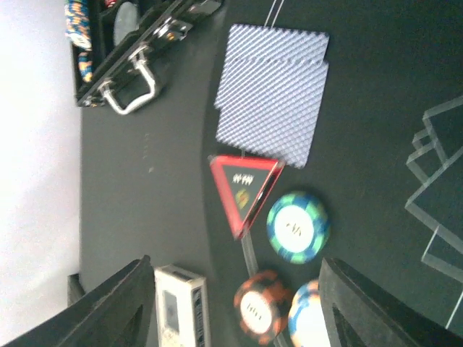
Does shifting the gripper rightward move it toward the teal chip at (298,225)? Format: JSON
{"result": true}
Moving the teal chip at (298,225) toward the orange chip at (259,304): up or down, as seen in the picture? Format: JSON
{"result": "down"}
On which side of the orange chip at (259,304) does the gripper appear in the picture, right or left? Format: JSON
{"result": "left"}
